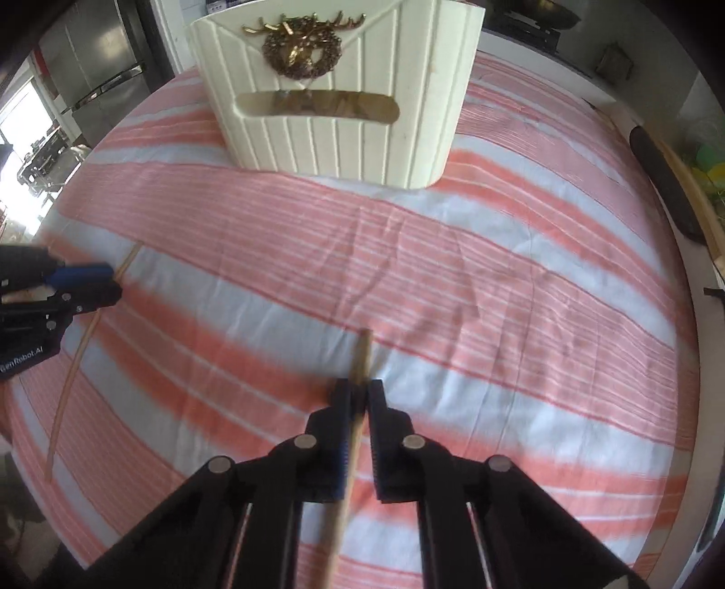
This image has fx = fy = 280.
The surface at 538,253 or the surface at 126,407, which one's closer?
Should be the surface at 126,407.

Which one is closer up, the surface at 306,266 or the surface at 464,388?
The surface at 464,388, by the look of it.

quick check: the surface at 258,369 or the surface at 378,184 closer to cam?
The surface at 258,369 sits closer.

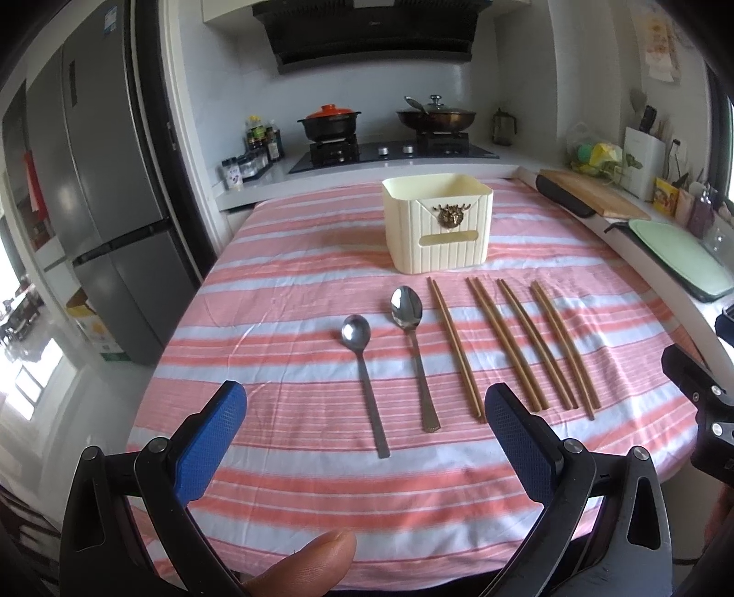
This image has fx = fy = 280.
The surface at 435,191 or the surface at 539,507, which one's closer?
Should be the surface at 539,507.

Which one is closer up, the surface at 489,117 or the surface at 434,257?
The surface at 434,257, by the look of it.

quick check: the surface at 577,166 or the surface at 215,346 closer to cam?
The surface at 215,346 sits closer.

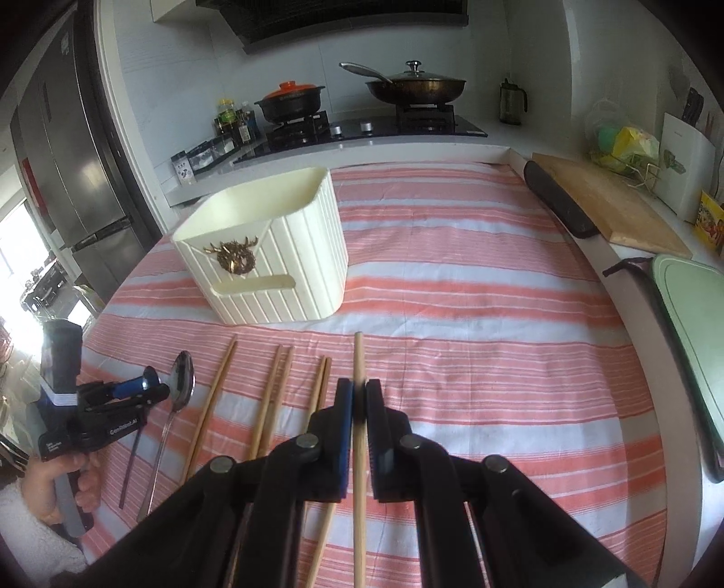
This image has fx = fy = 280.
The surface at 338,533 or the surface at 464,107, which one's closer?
Should be the surface at 338,533.

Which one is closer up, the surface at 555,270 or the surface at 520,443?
The surface at 520,443, by the look of it.

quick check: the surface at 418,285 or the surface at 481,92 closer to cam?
The surface at 418,285 sits closer.

